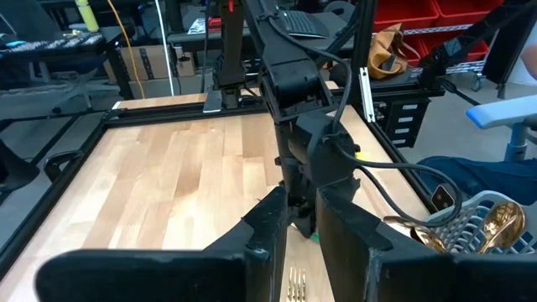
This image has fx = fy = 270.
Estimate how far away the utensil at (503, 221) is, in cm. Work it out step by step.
True size: about 4.9 cm
Opposite edges: (498, 247), (508, 201)
Apparent size = sqrt((508 - 498)^2 + (247 - 201)^2) = 47 px
Depth = focal length * true size / apparent size = 270 * 4.9 / 47 = 28.1 cm
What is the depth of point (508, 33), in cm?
231.5
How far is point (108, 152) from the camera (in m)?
0.683
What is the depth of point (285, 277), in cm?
40.0
